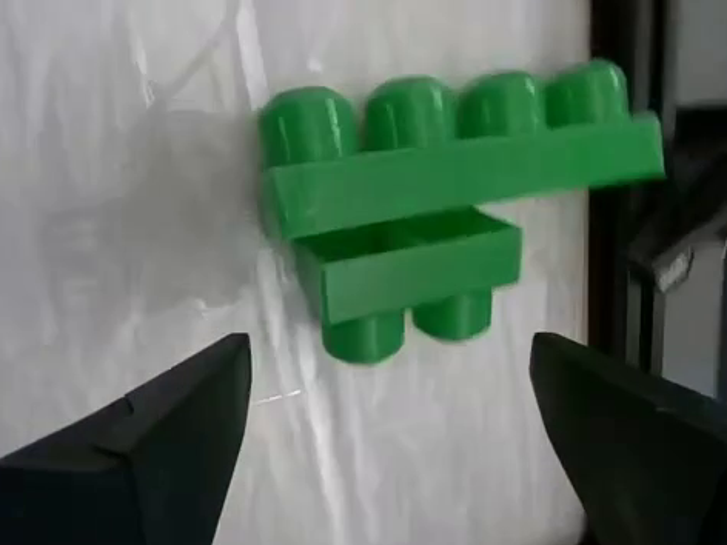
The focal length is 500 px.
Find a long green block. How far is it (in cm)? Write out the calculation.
Position in the image: (371, 187)
Edge pixels: (457, 141), (467, 205)
Apparent size = sqrt((467 - 457)^2 + (205 - 141)^2) = 65 px
Actual size: about 1.9 cm
Depth = focal length * actual size / apparent size = 500 * 1.9 / 65 = 14.6 cm
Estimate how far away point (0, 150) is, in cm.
13.9
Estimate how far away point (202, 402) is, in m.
0.077
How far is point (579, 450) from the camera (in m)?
0.087
